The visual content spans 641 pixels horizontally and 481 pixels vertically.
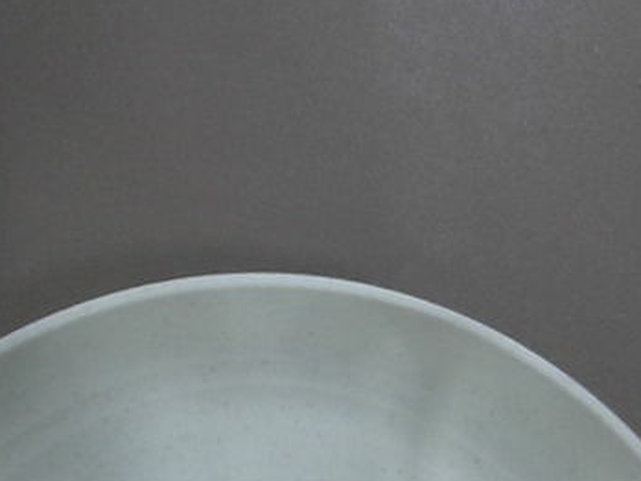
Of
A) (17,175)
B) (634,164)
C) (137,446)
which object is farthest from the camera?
(634,164)

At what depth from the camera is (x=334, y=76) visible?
0.211 meters

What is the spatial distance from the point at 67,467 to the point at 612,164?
14.6cm

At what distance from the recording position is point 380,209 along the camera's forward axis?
0.663ft

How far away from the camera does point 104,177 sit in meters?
0.195

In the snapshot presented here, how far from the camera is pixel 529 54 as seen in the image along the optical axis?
0.220 metres

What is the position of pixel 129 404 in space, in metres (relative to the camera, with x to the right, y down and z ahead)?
(-0.039, 0.033, 0.171)

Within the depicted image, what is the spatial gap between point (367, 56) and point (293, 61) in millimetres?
18

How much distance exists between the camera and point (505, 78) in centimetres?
21.7

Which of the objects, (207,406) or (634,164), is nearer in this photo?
(207,406)

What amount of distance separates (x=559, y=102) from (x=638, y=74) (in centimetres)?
2.4

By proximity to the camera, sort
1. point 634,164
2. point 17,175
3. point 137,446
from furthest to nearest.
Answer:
point 634,164
point 17,175
point 137,446

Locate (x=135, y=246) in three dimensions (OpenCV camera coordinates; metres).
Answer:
(-0.041, 0.001, 0.191)

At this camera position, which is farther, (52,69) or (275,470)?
(52,69)

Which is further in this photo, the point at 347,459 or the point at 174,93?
the point at 174,93

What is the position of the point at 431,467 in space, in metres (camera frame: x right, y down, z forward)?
(0.024, 0.048, 0.179)

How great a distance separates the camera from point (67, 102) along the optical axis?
19.9cm

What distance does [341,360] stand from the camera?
0.178 metres

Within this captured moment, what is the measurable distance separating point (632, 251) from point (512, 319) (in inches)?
1.41

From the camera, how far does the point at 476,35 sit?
0.219 m

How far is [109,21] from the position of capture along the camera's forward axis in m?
0.207

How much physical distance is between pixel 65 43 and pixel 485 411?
0.418ft

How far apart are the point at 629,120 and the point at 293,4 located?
8.8 centimetres
